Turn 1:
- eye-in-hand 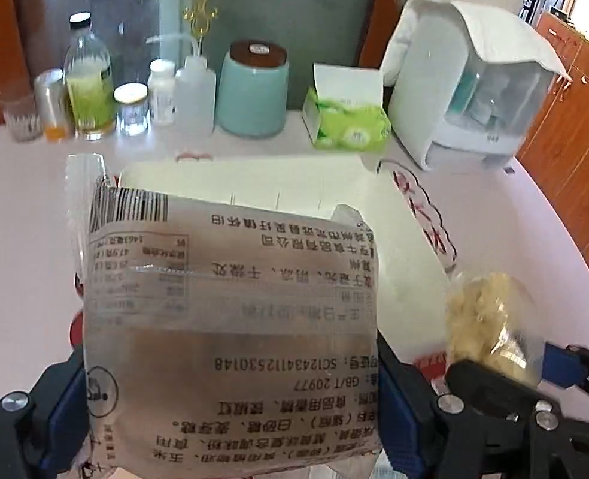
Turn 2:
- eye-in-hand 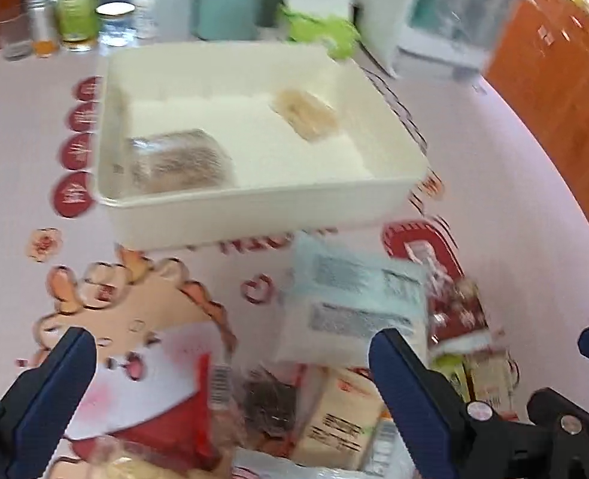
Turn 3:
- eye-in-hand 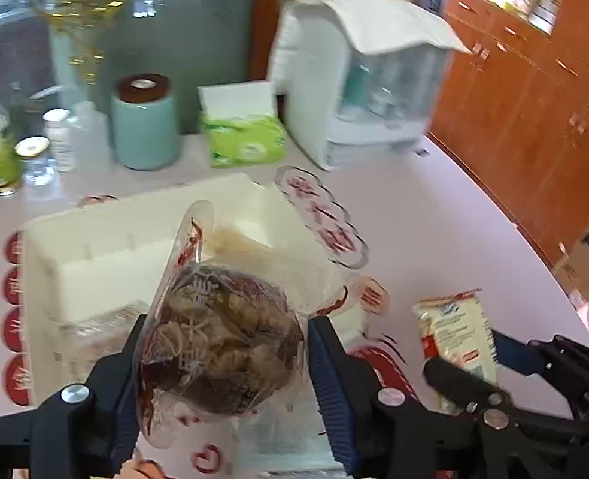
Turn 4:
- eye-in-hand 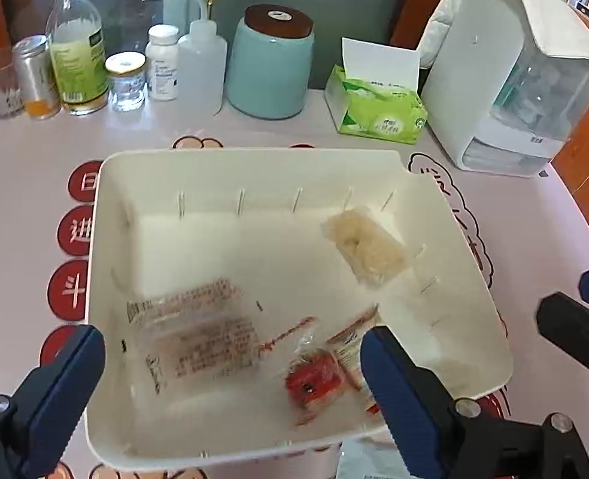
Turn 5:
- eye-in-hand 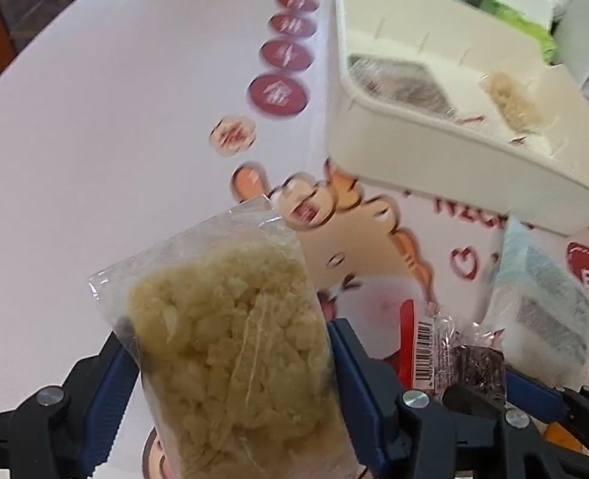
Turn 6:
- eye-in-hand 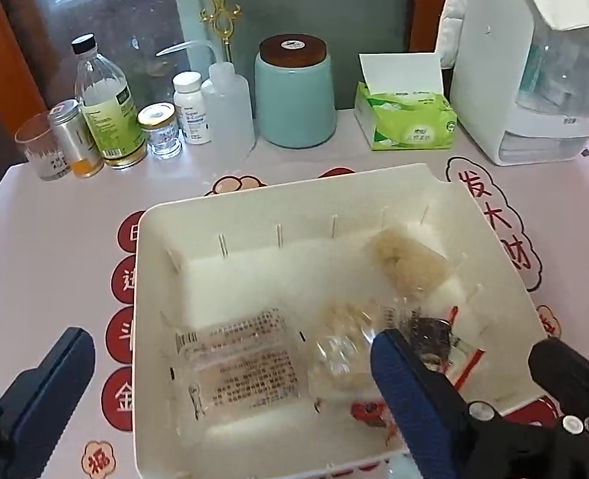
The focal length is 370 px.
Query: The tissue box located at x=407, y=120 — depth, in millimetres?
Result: 462 millimetres
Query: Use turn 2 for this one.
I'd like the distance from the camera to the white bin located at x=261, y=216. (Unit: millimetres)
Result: 327 millimetres
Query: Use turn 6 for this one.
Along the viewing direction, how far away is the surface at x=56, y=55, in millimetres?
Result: 412 millimetres
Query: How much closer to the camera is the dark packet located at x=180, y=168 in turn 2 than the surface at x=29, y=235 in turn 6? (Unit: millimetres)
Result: 76 millimetres
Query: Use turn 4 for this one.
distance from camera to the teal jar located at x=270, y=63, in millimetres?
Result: 412 millimetres
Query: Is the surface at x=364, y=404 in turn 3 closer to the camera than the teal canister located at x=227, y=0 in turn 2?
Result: yes
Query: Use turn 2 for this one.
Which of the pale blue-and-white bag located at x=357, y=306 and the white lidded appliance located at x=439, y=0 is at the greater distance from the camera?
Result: the white lidded appliance
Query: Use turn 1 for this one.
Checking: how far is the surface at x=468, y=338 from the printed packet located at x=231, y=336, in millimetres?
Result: 113 millimetres
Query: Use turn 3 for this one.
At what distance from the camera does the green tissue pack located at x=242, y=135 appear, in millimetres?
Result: 574 millimetres
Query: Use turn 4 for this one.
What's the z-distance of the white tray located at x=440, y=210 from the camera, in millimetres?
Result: 345 millimetres
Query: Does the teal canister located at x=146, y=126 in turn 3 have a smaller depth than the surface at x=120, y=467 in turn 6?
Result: no
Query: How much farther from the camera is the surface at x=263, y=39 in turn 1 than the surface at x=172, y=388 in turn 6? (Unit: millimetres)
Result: 286 millimetres
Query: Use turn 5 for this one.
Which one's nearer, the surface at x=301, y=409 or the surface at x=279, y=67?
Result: the surface at x=301, y=409
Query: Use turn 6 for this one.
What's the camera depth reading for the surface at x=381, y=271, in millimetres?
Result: 378 millimetres
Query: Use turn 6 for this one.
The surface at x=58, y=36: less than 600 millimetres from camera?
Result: yes
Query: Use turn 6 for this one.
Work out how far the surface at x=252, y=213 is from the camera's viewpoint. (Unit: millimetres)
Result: 352 millimetres
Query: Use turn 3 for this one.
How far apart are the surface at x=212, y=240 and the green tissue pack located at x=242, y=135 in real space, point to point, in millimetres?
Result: 204 millimetres
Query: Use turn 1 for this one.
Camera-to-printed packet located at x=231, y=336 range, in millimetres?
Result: 82 millimetres
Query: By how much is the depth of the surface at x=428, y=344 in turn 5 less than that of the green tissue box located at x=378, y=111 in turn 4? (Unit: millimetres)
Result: 277 millimetres
